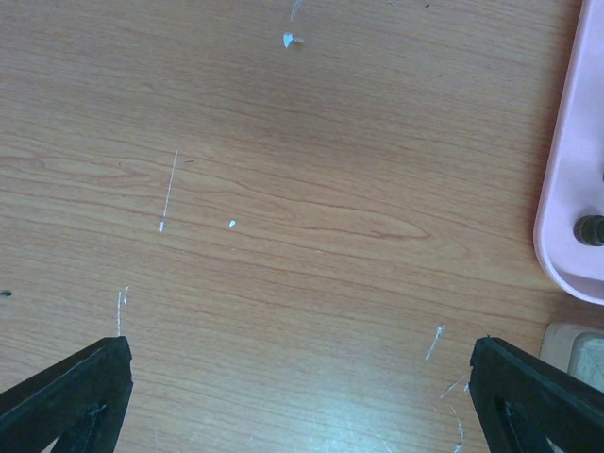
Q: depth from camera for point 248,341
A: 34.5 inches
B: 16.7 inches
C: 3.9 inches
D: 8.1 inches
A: D
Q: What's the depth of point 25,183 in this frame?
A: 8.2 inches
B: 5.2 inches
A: A
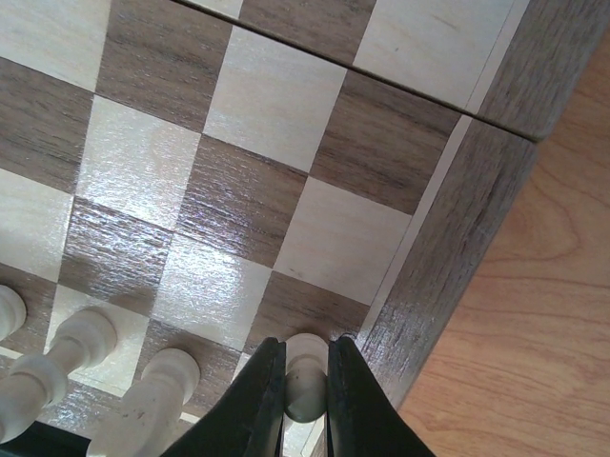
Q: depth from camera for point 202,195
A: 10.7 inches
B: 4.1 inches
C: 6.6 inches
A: B
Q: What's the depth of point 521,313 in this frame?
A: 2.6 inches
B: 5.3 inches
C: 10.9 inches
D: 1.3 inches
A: B
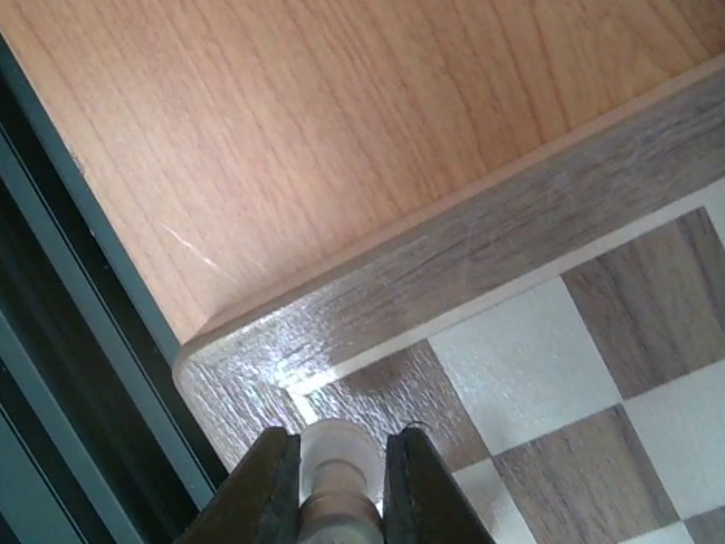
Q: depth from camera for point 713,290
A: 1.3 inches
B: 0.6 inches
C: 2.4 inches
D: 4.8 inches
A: D
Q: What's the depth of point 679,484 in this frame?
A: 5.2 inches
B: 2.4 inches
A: A
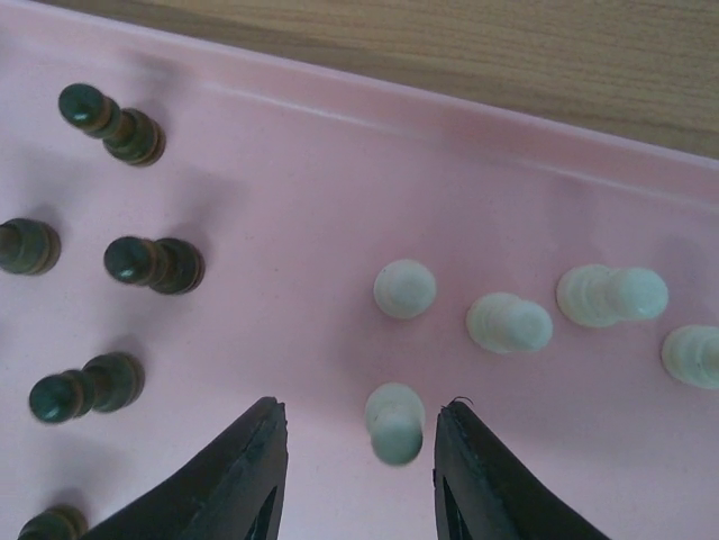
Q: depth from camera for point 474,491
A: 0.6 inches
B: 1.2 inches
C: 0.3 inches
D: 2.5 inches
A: D
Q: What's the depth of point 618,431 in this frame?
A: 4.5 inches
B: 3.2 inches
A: A
